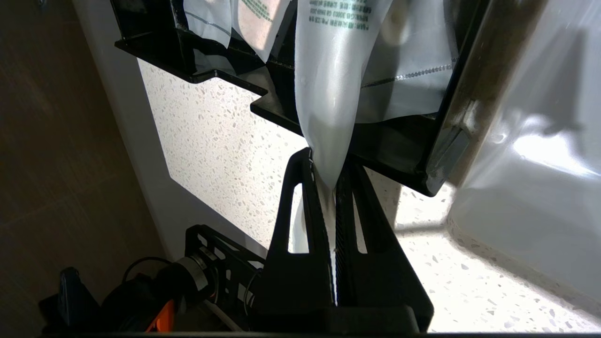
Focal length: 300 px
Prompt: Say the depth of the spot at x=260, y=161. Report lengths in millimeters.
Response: 254

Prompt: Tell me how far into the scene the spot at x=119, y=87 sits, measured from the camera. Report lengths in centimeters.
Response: 108.5

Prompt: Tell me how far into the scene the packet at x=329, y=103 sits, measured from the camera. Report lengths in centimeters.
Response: 9.9

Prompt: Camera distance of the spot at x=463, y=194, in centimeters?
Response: 15.5

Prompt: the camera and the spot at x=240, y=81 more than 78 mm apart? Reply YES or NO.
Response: YES.

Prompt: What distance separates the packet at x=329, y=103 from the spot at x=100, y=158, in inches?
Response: 55.2

